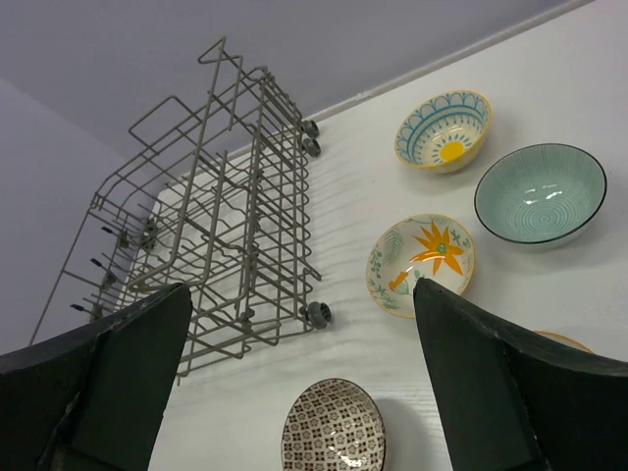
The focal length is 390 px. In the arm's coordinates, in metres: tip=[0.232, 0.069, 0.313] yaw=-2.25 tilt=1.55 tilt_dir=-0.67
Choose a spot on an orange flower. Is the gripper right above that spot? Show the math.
Orange flower: at (439, 250)
Where the gripper would land: (505, 431)
Error right in the picture ≈ -0.012 m
Error up in the picture ≈ 0.190 m
Picture right, in the arm's axes = (cos(yaw), sin(yaw)) = (cos(-2.25), sin(-2.25)) = (-0.628, -0.778)
Picture up, in the arm's axes = (-sin(yaw), cos(yaw)) = (0.778, -0.628)
Move = error right × picture right + error up × picture up = -0.012 × (-0.628, -0.778) + 0.190 × (0.778, -0.628) = (0.155, -0.110) m
New position = tip + move = (0.232, 0.069) + (0.155, -0.110) = (0.387, -0.041) m
Distance to move = √(0.155² + (-0.110)²) = 0.190 m
Lined up (within 0.02 m)? 0.190 ≥ 0.02, so no
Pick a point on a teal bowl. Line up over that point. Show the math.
Teal bowl: at (542, 193)
Where the gripper would land: (505, 431)
Error right in the picture ≈ 0.107 m
Error up in the picture ≈ 0.205 m
Picture right, in the arm's axes = (cos(yaw), sin(yaw)) = (cos(-2.25), sin(-2.25)) = (-0.628, -0.778)
Picture up, in the arm's axes = (-sin(yaw), cos(yaw)) = (0.778, -0.628)
Move = error right × picture right + error up × picture up = 0.107 × (-0.628, -0.778) + 0.205 × (0.778, -0.628) = (0.092, -0.212) m
New position = tip + move = (0.232, 0.069) + (0.092, -0.212) = (0.324, -0.143) m
Distance to move = √(0.092² + (-0.212)²) = 0.231 m
Lined up already (within 0.02 m)? 0.231 ≥ 0.02, so no
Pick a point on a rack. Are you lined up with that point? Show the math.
Rack: at (251, 228)
Where the gripper would land: (505, 431)
Error right in the picture ≈ -0.166 m
Error up in the picture ≈ 0.198 m
Picture right, in the arm's axes = (cos(yaw), sin(yaw)) = (cos(-2.25), sin(-2.25)) = (-0.628, -0.778)
Picture up, in the arm's axes = (-sin(yaw), cos(yaw)) = (0.778, -0.628)
Move = error right × picture right + error up × picture up = -0.166 × (-0.628, -0.778) + 0.198 × (0.778, -0.628) = (0.258, 0.005) m
New position = tip + move = (0.232, 0.069) + (0.258, 0.005) = (0.490, 0.074) m
Distance to move = √(0.258² + 0.005²) = 0.258 m
Lined up (within 0.02 m)? 0.258 ≥ 0.02, so no
